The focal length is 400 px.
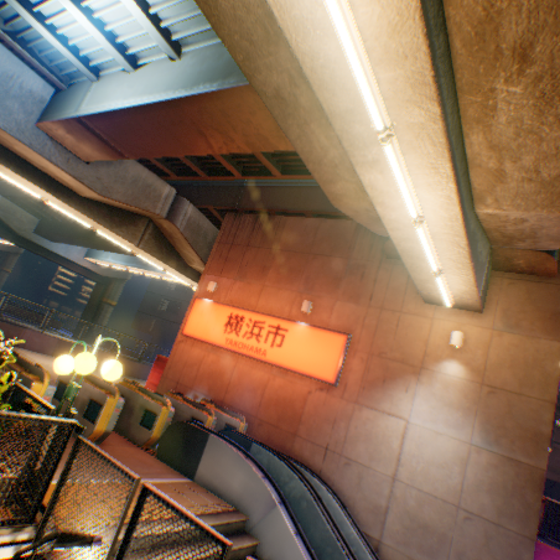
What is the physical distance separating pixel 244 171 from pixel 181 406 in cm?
854

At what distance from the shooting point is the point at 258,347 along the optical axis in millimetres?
14041

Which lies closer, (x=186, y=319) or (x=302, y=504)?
(x=302, y=504)

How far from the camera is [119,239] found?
1774 centimetres

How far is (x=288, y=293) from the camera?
14.6 m

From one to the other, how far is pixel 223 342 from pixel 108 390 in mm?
6468

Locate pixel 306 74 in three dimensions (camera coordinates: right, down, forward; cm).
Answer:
(32, -263, 503)

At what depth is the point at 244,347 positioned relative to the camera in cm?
1429

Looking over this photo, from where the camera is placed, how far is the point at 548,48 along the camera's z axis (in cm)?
456

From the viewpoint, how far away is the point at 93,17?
29.8 feet

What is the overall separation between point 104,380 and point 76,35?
9.16m

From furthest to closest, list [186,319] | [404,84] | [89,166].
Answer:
[186,319]
[89,166]
[404,84]

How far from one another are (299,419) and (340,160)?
8313 millimetres

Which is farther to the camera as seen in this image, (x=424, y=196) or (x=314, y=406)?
(x=314, y=406)

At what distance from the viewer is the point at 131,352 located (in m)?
36.5

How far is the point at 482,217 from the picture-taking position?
8363 millimetres

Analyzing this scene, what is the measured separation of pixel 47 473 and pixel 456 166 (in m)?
6.88

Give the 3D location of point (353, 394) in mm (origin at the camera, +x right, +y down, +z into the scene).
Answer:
(2128, 3395, 12227)

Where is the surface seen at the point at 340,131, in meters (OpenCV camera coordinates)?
(0.87, -2.20, 5.92)

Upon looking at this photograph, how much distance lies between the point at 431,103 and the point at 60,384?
31.3 feet

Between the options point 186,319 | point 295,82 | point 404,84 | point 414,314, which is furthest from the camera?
point 186,319

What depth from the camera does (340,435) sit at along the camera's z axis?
11959 mm

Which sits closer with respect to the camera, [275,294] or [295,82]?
[295,82]
